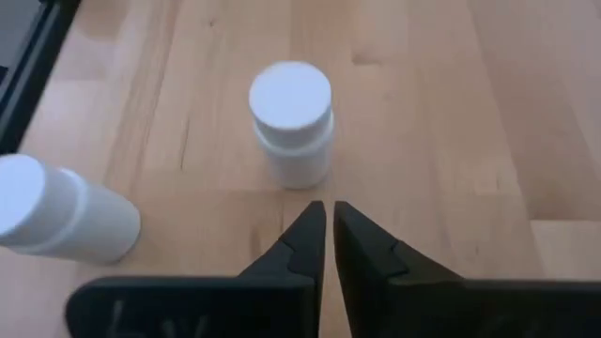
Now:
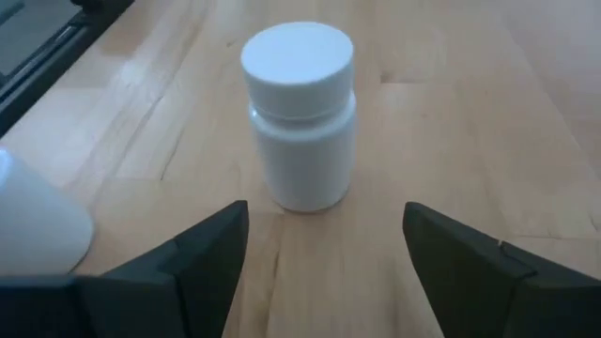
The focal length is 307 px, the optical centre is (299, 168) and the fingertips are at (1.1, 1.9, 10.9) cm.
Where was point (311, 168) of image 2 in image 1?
[302, 168]
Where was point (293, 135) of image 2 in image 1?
[289, 152]
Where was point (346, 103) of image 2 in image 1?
[325, 128]
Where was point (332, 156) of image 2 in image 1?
[316, 161]
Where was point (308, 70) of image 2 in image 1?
[299, 116]
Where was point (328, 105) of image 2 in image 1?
[313, 136]
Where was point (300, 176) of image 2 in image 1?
[295, 172]
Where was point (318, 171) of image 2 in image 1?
[308, 169]
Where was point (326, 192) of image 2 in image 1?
[313, 177]
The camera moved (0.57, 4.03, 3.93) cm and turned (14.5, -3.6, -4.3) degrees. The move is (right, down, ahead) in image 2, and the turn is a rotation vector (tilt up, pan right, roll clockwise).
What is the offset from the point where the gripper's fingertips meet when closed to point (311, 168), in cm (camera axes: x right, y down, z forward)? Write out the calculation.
Same point in image 1: (302, 168)
Lens distortion: small
With the camera's turn undone = (302, 168) rotated by (-14.5, 3.6, 4.3) degrees = (319, 248)
Disparity in y = 248 - 168 = 80 px
Pixels from centre = 248 - 168 = 80 px
Depth = (focal length × move down - pixels from centre × move ahead) / disparity = (307 × 4.03 - 80 × 3.93) / 80 = (1237.21 - 314.4) / 80 = 922.81 / 80 = 11.5 cm
Right of the camera = (x - centre x) × depth / focal length = (311 - 299) × 11.5 / 307 = 0.4 cm
Down from the camera = (y - centre y) × depth / focal length = (168 - 168) × 11.5 / 307 = 0.0 cm
From the fingertips = (right, down, depth) - fingertips = (0.4, 0.0, 11.5) - (1.1, 1.9, 10.9) = (-0.7, -1.9, 0.6) cm
Between the fingers? maybe
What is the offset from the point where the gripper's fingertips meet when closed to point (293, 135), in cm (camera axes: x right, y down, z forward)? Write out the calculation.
Same point in image 1: (289, 152)
Lens distortion: small
With the camera's turn undone = (289, 152) rotated by (-14.5, 3.6, 4.3) degrees = (307, 231)
Disparity in y = 231 - 135 = 96 px
Pixels from centre = 231 - 168 = 63 px
Depth = (focal length × move down - pixels from centre × move ahead) / disparity = (307 × 4.03 - 63 × 3.93) / 96 = (1237.21 - 247.59) / 96 = 989.62 / 96 = 10.3 cm
Right of the camera = (x - centre x) × depth / focal length = (293 - 299) × 10.3 / 307 = -0.2 cm
Down from the camera = (y - centre y) × depth / focal length = (135 - 168) × 10.3 / 307 = -1.1 cm
From the fingertips = (right, down, depth) - fingertips = (-0.2, -1.1, 10.3) - (1.1, 1.9, 10.9) = (-1.3, -3.0, -0.6) cm
Between the fingers? no
